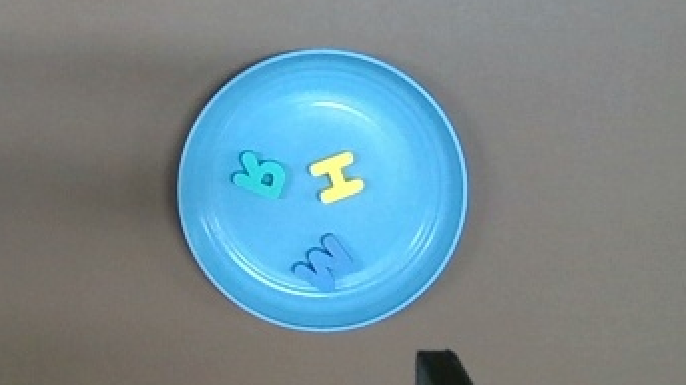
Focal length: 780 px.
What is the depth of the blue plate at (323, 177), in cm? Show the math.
Real size ≈ 19.7 cm
Opposite edges: (177, 190), (466, 190)
Size in the image = 466 - 177 = 289 px
Distance = focal length * real size / size in the image = 780 * 19.7 / 289 = 53.2 cm
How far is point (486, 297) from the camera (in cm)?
55.6
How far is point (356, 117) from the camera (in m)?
0.540
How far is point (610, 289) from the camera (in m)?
0.551
